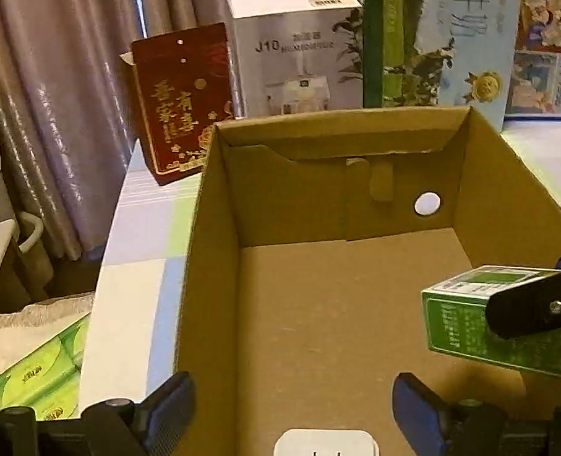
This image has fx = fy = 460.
> What depth would a depth sensor at the camera report for the tall milk carton box located at (438, 18)? Give it in inches.
18.0 inches.
> What's the 3D distance the tall milk carton box located at (438, 18) to the white humidifier box located at (295, 55)? Give it in inches.
6.7 inches.
> At what distance from the camera does the white humidifier box located at (295, 55) appear? Give it in inches.
18.3 inches.
> Please give distance of the red gift box located at (184, 99) from the spot at (537, 194). Give it in inches.
14.4 inches.
> Is the spot at (81, 8) nearer to the point the photo was taken from than the red gift box located at (184, 99)?
No.
> Please report the distance between the lens and the spot at (67, 232). Give it in inches.
61.6 inches.
